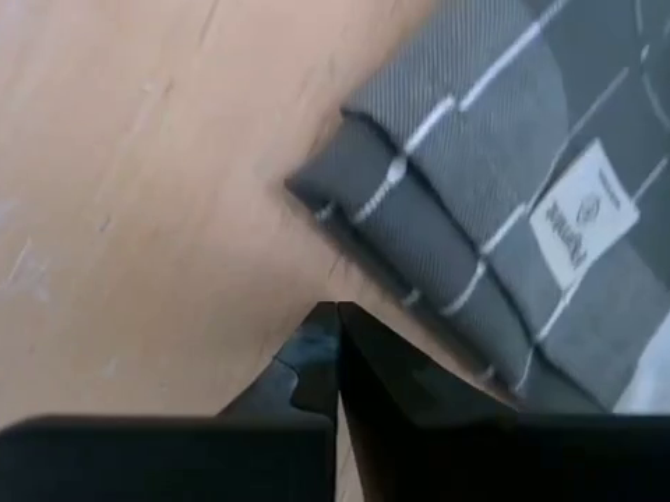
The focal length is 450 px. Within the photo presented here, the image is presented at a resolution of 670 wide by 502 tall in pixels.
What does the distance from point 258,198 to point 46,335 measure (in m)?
0.052

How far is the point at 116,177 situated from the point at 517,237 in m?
0.095

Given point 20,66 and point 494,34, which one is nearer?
point 20,66

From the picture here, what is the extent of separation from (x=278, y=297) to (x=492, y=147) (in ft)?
0.203

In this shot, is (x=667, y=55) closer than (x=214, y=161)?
No

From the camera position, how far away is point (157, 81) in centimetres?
8.8

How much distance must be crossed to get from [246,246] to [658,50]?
0.127 m

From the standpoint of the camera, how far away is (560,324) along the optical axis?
12.8cm

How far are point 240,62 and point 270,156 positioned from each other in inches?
0.81

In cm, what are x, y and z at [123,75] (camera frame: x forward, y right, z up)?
(8.5, -4.2, 3.5)

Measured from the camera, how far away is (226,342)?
0.325ft

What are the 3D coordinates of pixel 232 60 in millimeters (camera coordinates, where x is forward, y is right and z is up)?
(94, -22, 40)

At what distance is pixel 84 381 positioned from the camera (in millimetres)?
89

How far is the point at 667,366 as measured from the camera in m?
0.146

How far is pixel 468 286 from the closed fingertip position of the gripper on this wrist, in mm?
33

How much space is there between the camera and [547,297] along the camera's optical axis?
12.4 centimetres

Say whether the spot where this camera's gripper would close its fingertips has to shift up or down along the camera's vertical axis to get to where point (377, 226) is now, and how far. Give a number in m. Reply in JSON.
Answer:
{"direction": "up", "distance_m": 0.024}

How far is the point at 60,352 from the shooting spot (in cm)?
8.7

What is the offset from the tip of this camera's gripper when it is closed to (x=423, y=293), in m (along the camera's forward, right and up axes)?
(0.002, 0.021, 0.009)

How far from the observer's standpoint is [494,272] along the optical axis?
0.114 m

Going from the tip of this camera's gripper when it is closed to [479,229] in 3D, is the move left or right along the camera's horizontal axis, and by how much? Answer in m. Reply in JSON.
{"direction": "right", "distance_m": 0.033}

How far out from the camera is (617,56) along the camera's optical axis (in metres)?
0.130

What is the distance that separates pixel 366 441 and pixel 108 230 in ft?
0.211

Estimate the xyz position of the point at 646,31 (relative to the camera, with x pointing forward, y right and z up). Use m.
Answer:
(0.132, 0.085, 0.061)

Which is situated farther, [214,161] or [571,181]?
[571,181]
